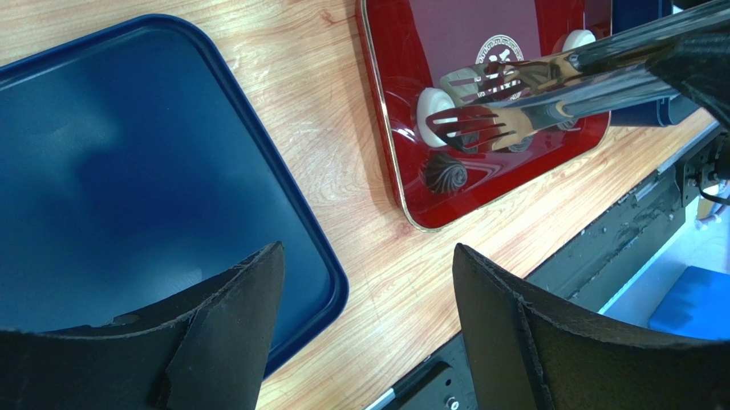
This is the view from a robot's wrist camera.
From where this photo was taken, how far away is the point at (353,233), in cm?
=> That's 24.2 centimeters.
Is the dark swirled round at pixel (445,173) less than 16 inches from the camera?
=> Yes
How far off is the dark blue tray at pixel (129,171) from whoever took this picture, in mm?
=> Roughly 169 millimeters from the viewpoint.
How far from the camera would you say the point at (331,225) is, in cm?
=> 23.3 centimeters, roughly.
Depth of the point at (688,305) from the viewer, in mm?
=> The point at (688,305) sits about 513 millimeters away.
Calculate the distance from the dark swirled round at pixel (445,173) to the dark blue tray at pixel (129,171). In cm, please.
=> That's roughly 18.3 centimeters.
